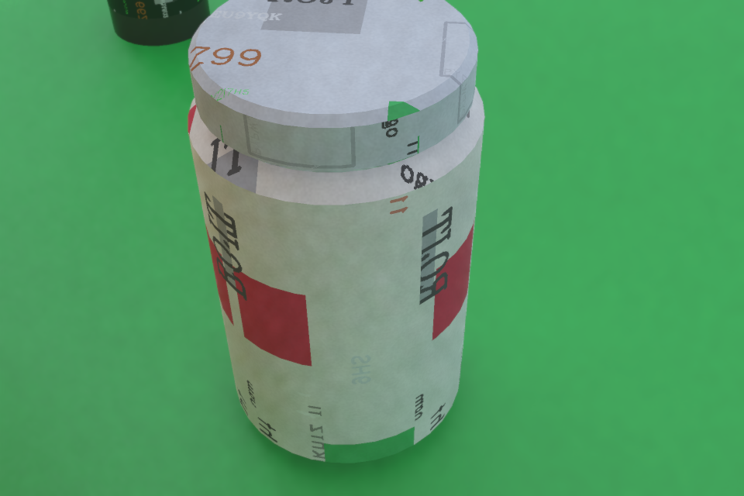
<question>What's nearer the camera in this picture, the jar located at 339,212 or the surface at 504,308?
A) the surface at 504,308
B) the jar located at 339,212</question>
<answer>B) the jar located at 339,212</answer>
<question>What's nearer the camera in this picture, the surface at 524,260 or the surface at 430,256?
A) the surface at 430,256
B) the surface at 524,260</question>
<answer>A) the surface at 430,256</answer>
<question>How far does the surface at 417,153 lie from the point of view of this shot?
A) 7 in
B) 4 in</question>
<answer>A) 7 in</answer>
<question>is the surface at 438,227 closer than 5 in to the camera
A) Yes
B) No</question>
<answer>B) No</answer>
<question>Under 10 in from the camera, the surface at 310,80?
A) Yes
B) No</question>
<answer>A) Yes</answer>
<question>What depth does the camera see the surface at 402,132 at?
A) 4 in
B) 7 in</question>
<answer>B) 7 in</answer>
